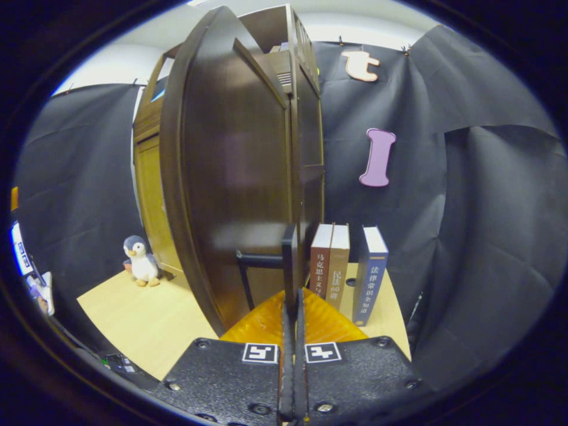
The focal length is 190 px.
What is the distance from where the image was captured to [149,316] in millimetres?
406

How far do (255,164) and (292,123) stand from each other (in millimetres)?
189

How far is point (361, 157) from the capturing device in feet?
2.61

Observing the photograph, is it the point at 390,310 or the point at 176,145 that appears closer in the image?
the point at 176,145

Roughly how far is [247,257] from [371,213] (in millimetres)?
853

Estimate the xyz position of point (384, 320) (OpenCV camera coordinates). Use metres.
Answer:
(0.277, 0.338, 0.389)

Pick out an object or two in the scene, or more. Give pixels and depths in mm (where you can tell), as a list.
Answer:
- toy penguin (139, 261): 568 mm
- light wooden tabletop (148, 322)

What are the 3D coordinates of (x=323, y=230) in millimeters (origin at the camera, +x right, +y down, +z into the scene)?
(99, 49, 459)

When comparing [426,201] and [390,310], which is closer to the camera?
[390,310]

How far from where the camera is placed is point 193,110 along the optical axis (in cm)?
7.8

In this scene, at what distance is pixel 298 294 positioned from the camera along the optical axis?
127 mm

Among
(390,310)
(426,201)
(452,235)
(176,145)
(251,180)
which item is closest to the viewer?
(176,145)

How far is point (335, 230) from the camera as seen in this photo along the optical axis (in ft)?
1.49

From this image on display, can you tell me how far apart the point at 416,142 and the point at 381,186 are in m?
0.34

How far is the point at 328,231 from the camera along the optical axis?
453 millimetres

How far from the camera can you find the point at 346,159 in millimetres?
813

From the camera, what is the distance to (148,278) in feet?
1.93

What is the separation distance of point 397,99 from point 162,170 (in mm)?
1088
